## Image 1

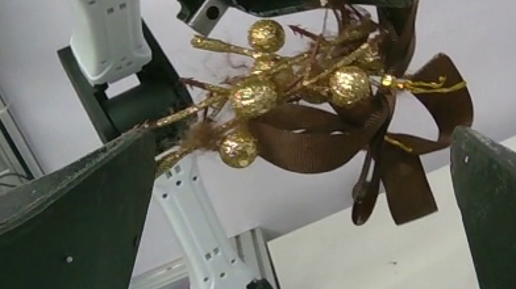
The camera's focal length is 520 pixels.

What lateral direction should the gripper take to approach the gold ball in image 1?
Right.
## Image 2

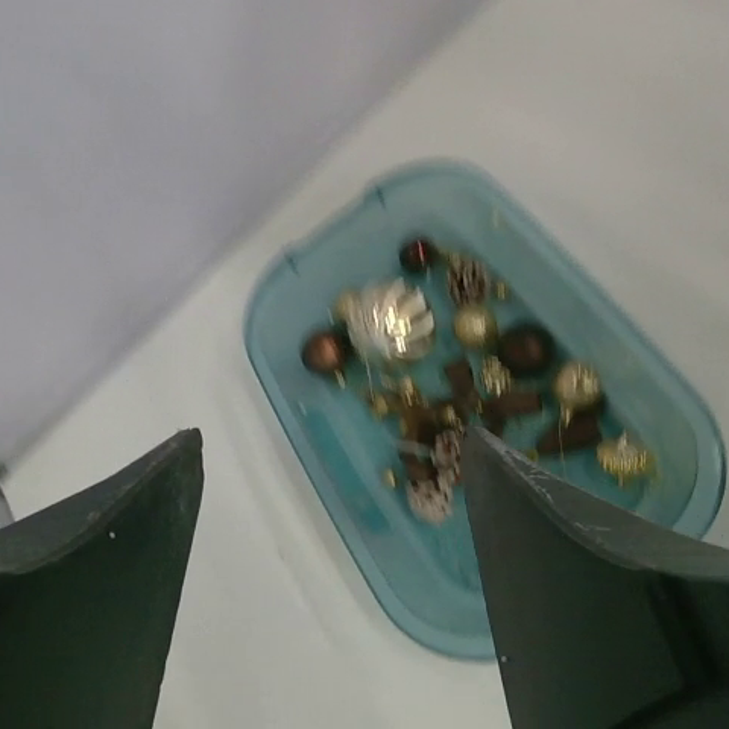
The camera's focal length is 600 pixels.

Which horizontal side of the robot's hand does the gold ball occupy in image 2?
Right.
